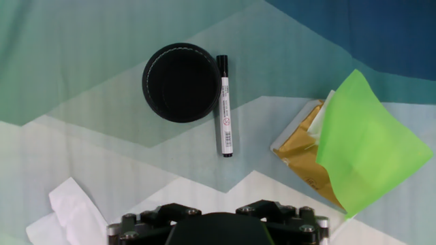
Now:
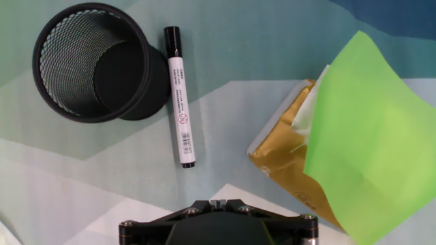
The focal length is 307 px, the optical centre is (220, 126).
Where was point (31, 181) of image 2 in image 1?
[108, 161]
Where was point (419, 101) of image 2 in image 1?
[393, 119]
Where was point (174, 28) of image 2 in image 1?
[224, 56]
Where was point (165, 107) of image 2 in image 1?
[212, 112]
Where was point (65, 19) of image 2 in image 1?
[165, 52]
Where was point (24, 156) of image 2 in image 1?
[104, 142]
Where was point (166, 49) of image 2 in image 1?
[219, 71]
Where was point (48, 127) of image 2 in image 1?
[123, 121]
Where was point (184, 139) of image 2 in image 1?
[226, 136]
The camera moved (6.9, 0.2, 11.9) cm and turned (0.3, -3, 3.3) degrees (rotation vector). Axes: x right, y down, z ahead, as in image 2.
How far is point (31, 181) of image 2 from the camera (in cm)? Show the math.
Same point in image 1: (108, 161)
Lens distortion: small
Corrected for the turn = (108, 161) rotated by (-0.3, 3, -3.3) degrees = (128, 168)
Disparity in x = 128 - 31 = 97 px
Pixels from centre = 128 - 220 = -92 px
Depth = (focal length * move right - pixels from centre * move ahead) / disparity = (307 * 6.9 - (-92) * 11.9) / 97 = (2118.3 - (-1094.8)) / 97 = 3213.1 / 97 = 33.1 cm
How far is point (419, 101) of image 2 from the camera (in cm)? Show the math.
Same point in image 1: (393, 119)
Lens distortion: small
Corrected for the turn = (393, 119) rotated by (-0.3, 3, -3.3) degrees = (414, 110)
Disparity in y = 110 - 101 = 9 px, too small to triangulate
Depth ≈ 28.0 cm
